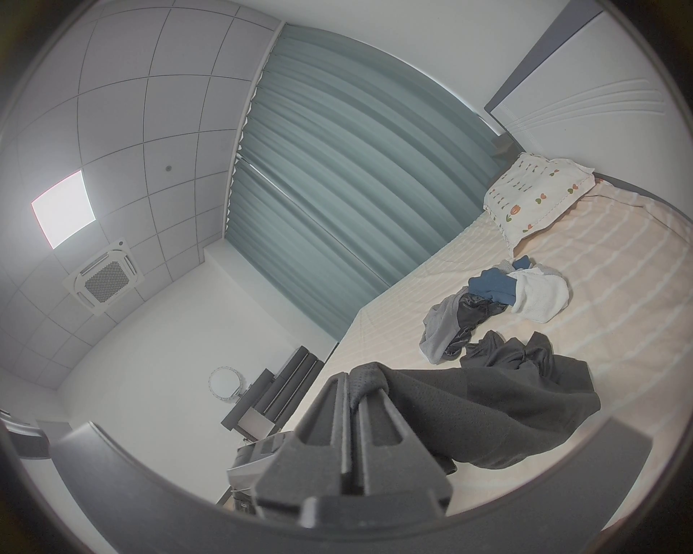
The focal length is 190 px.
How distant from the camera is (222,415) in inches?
79.56

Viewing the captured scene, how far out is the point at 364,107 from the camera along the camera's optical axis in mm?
1193

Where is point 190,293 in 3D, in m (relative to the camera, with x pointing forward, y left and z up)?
(2.641, 2.680, -0.288)

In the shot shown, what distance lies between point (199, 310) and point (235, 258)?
1.087 metres

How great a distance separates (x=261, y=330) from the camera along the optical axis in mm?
2987

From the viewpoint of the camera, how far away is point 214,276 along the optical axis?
2998mm

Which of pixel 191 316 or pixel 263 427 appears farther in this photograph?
pixel 191 316

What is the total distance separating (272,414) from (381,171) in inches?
123.57

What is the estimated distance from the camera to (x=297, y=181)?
1.837m

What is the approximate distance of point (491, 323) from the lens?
46.7cm

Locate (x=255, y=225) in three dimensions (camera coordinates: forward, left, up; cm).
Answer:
(251.4, 131.4, 74.4)

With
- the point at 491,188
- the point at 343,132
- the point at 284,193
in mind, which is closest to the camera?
the point at 491,188

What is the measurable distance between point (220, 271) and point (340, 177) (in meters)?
2.592

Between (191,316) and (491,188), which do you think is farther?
(191,316)

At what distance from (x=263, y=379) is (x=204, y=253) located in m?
2.375

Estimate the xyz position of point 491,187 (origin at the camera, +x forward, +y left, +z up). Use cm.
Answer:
(87.5, -87.3, 53.4)

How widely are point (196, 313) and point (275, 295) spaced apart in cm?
140.2

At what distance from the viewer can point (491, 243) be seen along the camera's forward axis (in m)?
0.722

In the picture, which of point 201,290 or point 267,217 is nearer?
point 267,217

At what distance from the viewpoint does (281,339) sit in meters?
3.075

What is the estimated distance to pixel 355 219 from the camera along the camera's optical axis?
1809mm

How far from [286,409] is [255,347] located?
1.124 meters

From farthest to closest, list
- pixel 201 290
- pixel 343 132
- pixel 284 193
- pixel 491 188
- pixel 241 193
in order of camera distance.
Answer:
pixel 201 290 > pixel 241 193 > pixel 284 193 > pixel 343 132 > pixel 491 188
